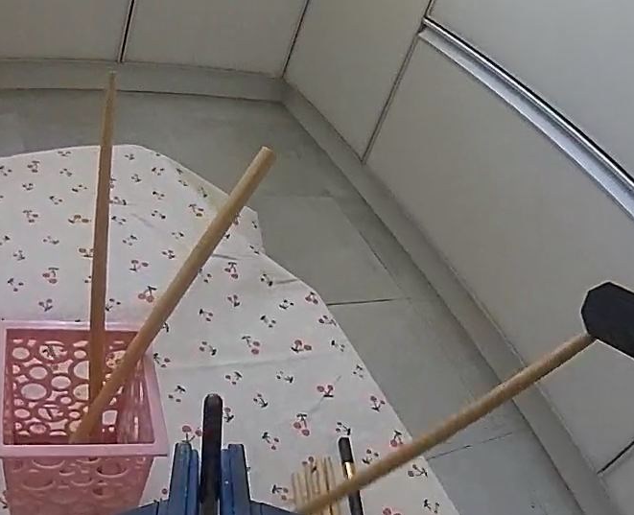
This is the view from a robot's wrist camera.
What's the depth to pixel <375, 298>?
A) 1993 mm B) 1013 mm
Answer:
B
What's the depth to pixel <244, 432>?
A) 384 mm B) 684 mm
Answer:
A
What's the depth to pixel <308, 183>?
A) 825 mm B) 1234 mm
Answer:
B
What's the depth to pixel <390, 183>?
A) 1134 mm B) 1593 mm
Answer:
A
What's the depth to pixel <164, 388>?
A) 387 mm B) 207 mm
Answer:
A
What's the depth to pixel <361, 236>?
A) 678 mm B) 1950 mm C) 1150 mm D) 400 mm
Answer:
C
